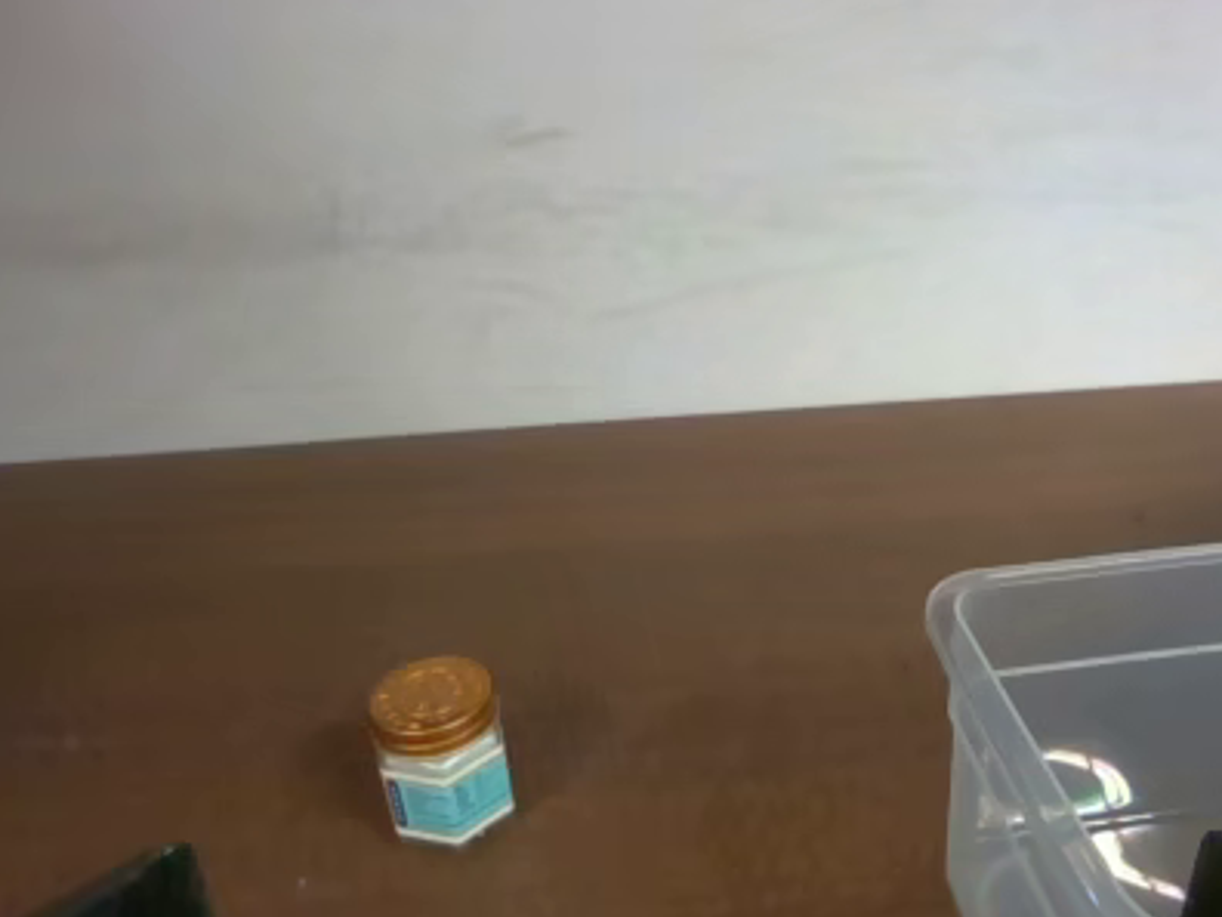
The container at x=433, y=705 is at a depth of 31 centimeters.
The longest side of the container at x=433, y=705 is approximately 6 centimeters.
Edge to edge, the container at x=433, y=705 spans 4 centimeters.
